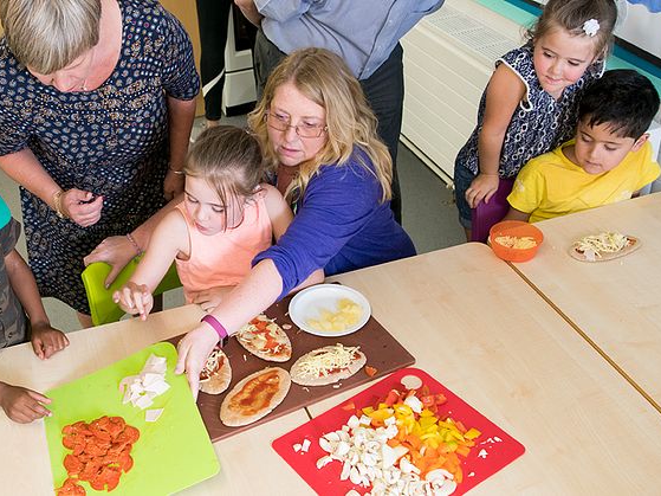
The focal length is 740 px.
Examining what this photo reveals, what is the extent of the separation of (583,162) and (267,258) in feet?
3.32

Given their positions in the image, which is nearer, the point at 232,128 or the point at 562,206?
the point at 232,128

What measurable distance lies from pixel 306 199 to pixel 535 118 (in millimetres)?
801

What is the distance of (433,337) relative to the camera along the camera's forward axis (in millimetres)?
1520

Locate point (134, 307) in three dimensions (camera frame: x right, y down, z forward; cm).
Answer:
(-40, 12, 152)

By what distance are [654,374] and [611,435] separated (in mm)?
200

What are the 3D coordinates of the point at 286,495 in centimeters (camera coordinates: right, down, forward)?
(-7, 40, 120)

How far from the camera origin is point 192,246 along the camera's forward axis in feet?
5.46

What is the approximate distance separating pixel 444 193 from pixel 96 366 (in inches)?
85.7

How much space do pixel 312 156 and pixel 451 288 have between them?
42cm

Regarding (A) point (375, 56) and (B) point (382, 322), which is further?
(A) point (375, 56)

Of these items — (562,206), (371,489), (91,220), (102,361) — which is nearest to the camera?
(371,489)

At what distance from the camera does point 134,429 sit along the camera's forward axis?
1.28m

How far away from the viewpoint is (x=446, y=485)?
1220mm

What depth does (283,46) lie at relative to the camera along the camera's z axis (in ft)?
6.79

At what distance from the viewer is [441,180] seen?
11.2 ft

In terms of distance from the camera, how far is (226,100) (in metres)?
3.91

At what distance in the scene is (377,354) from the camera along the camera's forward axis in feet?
4.80

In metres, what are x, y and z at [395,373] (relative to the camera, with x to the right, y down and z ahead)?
(0.12, 0.24, 1.44)

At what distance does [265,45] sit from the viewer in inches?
85.1

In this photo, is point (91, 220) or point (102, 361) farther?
point (91, 220)

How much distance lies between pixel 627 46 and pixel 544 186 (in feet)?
1.83

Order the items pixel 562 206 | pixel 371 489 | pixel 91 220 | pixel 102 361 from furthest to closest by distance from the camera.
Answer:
pixel 562 206 > pixel 91 220 > pixel 102 361 > pixel 371 489
